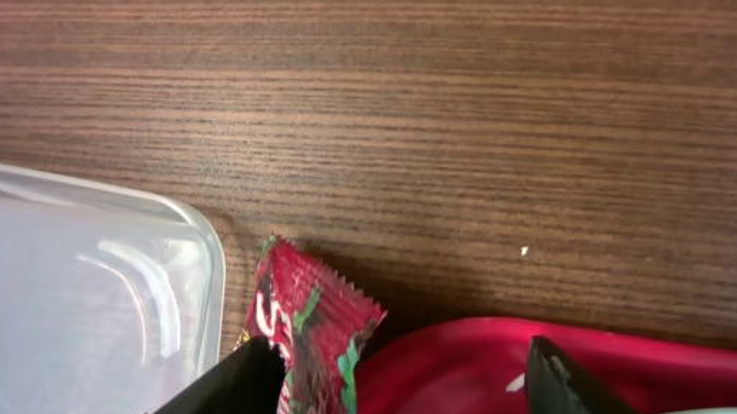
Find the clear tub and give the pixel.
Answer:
[76,297]

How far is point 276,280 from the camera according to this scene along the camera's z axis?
104 millimetres

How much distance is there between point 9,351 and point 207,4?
0.12 m

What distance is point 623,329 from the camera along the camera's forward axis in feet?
0.38

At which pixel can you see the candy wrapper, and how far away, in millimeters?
[304,339], 94 millimeters

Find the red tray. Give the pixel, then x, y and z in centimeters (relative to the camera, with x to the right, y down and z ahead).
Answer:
(689, 369), at (7.1, 3.6, 9.8)

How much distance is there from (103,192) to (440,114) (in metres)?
0.11

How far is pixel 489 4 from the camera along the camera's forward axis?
0.429 feet

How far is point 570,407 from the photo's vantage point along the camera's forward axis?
2.69 inches

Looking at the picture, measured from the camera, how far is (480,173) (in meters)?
0.13

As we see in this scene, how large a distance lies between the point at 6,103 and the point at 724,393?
228 mm

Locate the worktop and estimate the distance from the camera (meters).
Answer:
(517, 110), 0.126 meters

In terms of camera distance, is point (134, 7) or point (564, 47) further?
point (134, 7)

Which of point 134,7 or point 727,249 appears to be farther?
point 134,7

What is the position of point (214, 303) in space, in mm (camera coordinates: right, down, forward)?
(-43, 27, 136)

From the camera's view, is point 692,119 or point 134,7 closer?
point 692,119

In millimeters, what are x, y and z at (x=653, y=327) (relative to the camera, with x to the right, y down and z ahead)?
(73, 31, 113)

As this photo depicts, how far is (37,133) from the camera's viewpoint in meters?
0.16

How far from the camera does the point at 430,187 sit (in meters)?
0.13

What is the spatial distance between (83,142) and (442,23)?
0.12 m

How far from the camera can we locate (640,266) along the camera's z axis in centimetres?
11.5
